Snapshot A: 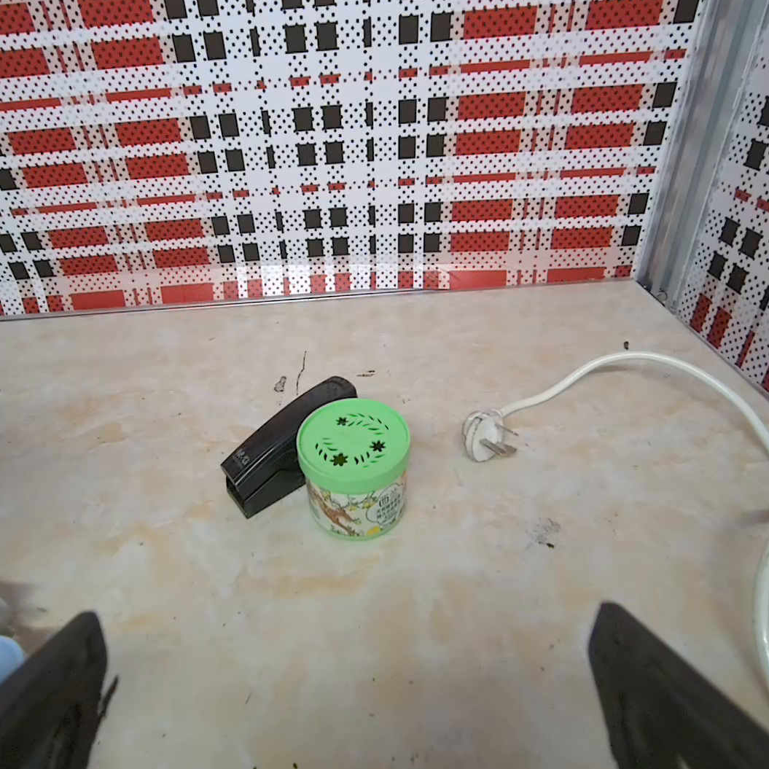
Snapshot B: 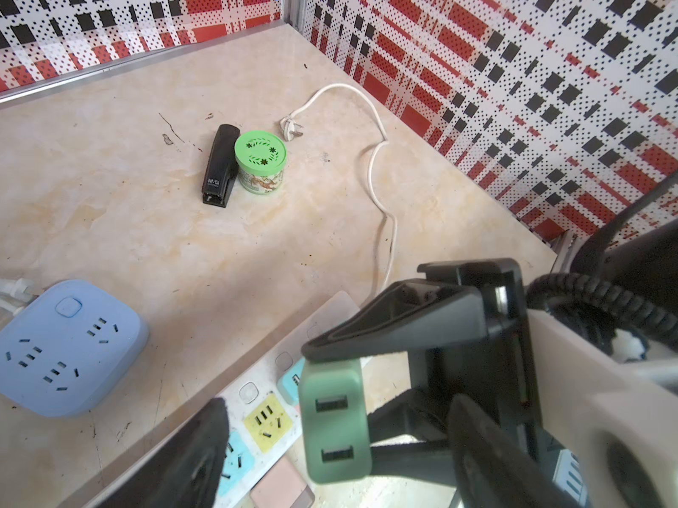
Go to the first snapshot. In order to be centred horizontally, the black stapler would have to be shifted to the right.
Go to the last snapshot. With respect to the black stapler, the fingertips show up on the right side of the frame.
